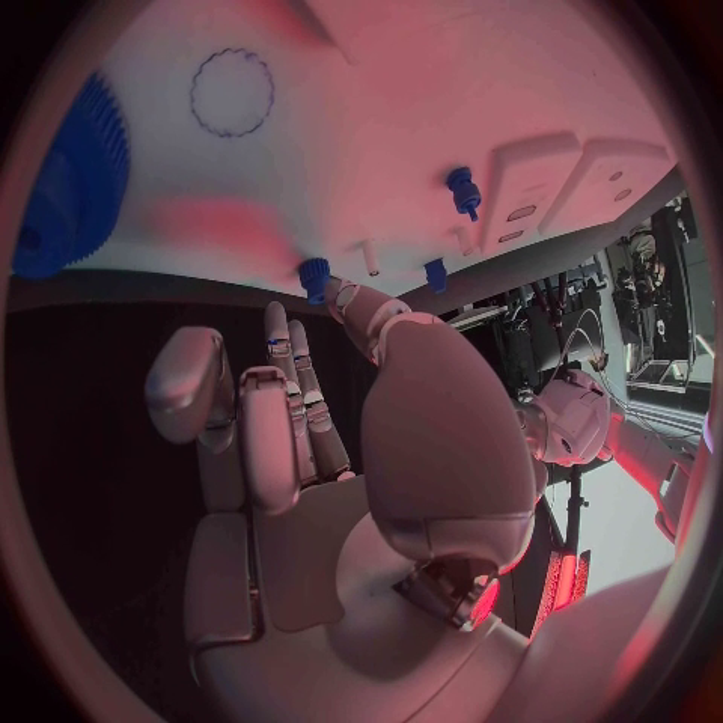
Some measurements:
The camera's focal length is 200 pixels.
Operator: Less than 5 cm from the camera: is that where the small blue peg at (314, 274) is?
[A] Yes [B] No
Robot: [B]
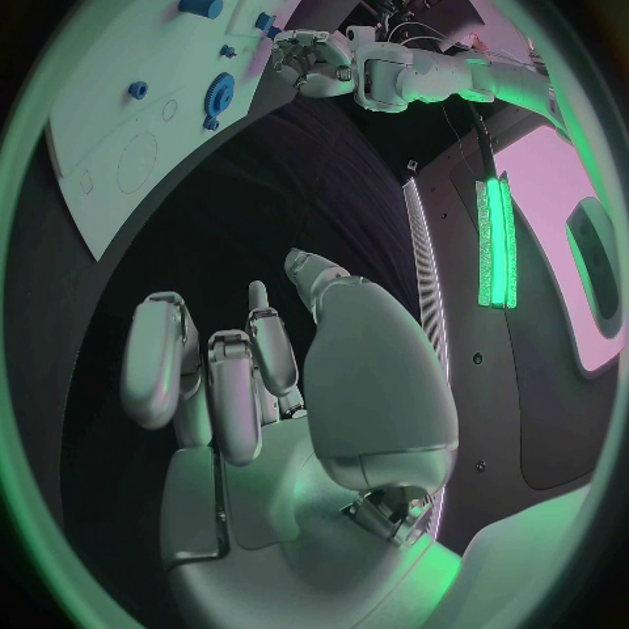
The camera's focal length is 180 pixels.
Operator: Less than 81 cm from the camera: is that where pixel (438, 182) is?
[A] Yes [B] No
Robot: [B]
